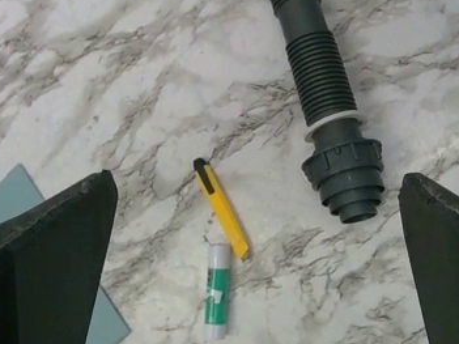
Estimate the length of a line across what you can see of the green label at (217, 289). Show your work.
Actual size ~ 4.7 cm
Opposite edges: (216, 324), (218, 270)
Size in pixels = sqrt((218 - 216)**2 + (324 - 270)**2) = 54 px
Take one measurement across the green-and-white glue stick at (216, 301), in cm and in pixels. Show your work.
Actual size ~ 8.4 cm
Opposite edges: (215, 339), (220, 244)
Size in pixels = sqrt((220 - 215)**2 + (339 - 244)**2) = 95 px
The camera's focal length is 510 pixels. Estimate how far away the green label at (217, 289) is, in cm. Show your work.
Depth = focal length * actual size / size in pixels = 510 * 4.7 / 54 = 44.4 cm
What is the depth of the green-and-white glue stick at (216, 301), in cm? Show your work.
Depth = focal length * actual size / size in pixels = 510 * 8.4 / 95 = 45.1 cm
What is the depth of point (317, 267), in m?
0.45
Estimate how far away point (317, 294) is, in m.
0.45
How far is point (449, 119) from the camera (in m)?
0.45
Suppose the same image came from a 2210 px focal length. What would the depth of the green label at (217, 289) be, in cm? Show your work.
Depth = focal length * actual size / size in pixels = 2210 * 4.7 / 54 = 192.4 cm
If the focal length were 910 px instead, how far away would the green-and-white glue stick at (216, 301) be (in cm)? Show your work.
Depth = focal length * actual size / size in pixels = 910 * 8.4 / 95 = 80.5 cm
